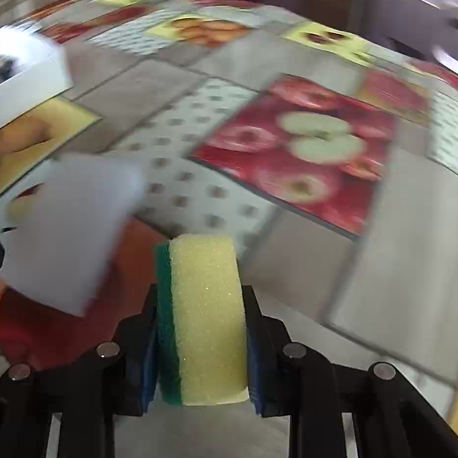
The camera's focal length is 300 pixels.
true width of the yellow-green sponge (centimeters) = 2.5
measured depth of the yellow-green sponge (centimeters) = 8.7
